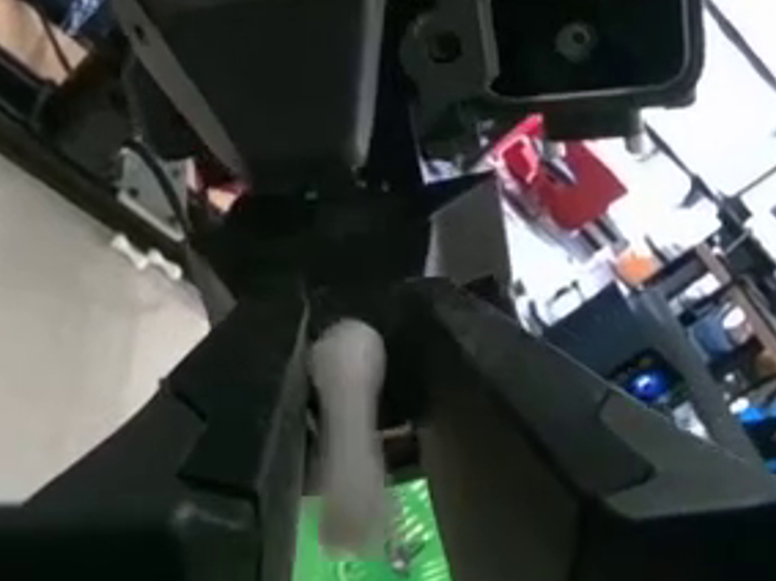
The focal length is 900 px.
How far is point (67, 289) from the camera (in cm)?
46.8
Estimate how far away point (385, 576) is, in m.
0.50
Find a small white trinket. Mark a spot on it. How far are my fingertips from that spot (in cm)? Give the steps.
Where the fingertips would meet: at (377, 323), depth ≈ 10.9 cm
Small white trinket: at (346, 423), depth ≈ 9.9 cm
Ahead = object depth − fingertip depth = 9.9 − 10.9 = -1.0 cm
Right of the fingertips ≈ -0.4 cm
Down from the fingertips ≈ 1.0 cm
Straight-line distance = √(ahead² + right² + down²) = √((-1.0)² + (-0.4)² + 1.0²) = 1.5 cm
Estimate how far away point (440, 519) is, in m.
0.09
